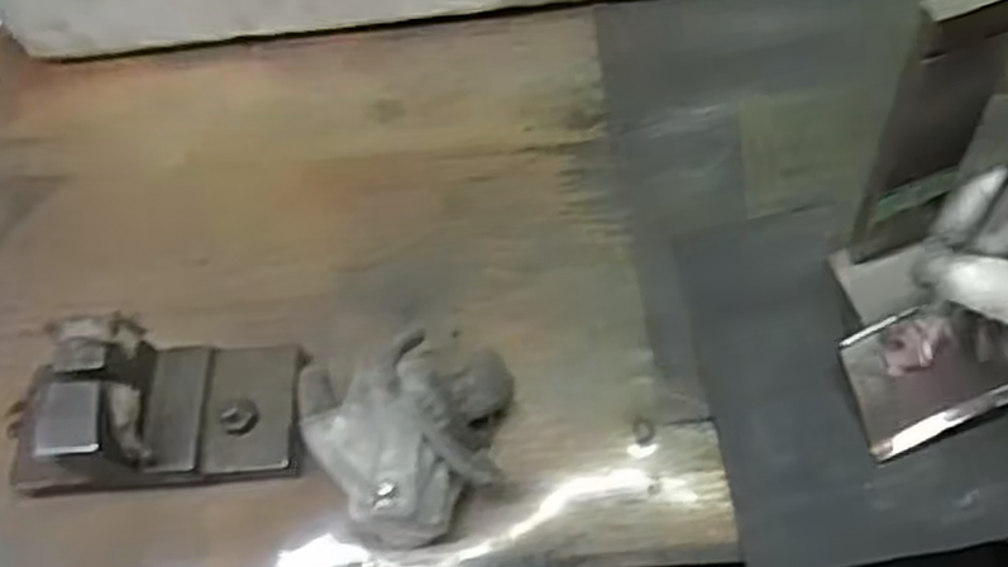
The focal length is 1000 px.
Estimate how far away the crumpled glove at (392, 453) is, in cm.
46.0
